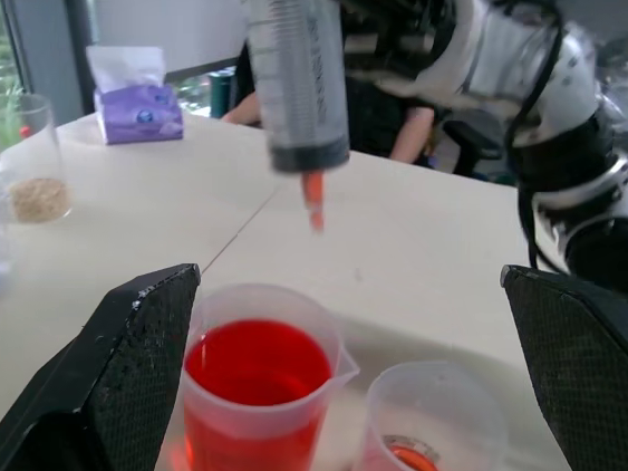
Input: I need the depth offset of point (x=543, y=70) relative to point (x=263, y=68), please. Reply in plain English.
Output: 4.4 cm behind.
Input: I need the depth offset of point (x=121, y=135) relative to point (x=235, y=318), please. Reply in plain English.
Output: 39.1 cm behind.
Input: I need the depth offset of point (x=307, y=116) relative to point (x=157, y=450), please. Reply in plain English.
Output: 14.0 cm behind.
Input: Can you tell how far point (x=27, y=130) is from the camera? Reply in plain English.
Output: It's about 43.0 cm away.
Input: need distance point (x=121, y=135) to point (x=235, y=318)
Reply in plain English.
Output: Looks like 50.3 cm.
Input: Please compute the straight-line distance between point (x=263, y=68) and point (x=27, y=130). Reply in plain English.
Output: 34.0 cm or so.
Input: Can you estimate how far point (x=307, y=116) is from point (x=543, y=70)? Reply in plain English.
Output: Roughly 14.8 cm.
